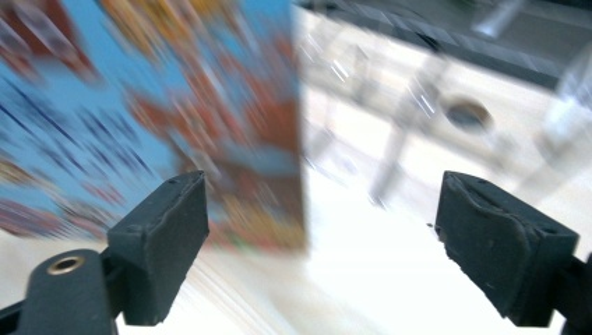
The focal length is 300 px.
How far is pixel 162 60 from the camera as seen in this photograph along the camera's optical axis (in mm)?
127

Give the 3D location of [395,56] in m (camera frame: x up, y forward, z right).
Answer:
(0.145, 0.397, 0.132)

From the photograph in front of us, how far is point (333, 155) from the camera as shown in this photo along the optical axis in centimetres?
30.8

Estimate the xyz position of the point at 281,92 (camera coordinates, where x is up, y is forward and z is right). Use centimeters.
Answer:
(3.3, 13.7, -0.6)

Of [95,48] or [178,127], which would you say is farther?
[178,127]

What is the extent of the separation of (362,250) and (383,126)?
143 mm

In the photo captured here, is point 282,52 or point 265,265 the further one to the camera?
point 265,265

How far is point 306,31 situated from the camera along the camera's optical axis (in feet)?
1.439

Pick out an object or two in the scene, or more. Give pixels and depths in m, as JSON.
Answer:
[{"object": "blurred book cover", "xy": [173, 91], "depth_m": 0.139}]

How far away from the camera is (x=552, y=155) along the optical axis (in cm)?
29.7

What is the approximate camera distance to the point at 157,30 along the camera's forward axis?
117 mm

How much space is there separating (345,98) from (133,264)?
32.2 centimetres

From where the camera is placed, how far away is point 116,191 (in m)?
0.204

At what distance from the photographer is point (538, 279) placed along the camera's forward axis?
0.200ft

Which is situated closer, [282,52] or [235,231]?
[282,52]

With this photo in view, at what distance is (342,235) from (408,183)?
0.272ft

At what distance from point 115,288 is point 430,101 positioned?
0.361m

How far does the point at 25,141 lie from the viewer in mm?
171
